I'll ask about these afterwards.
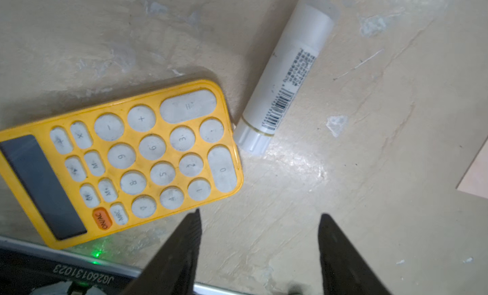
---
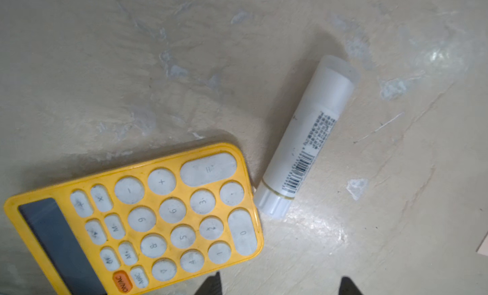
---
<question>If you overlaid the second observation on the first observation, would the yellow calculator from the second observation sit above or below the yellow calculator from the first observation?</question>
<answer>Below.</answer>
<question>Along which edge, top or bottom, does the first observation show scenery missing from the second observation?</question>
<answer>Bottom.</answer>
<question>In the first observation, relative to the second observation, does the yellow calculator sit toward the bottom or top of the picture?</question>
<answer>Top.</answer>
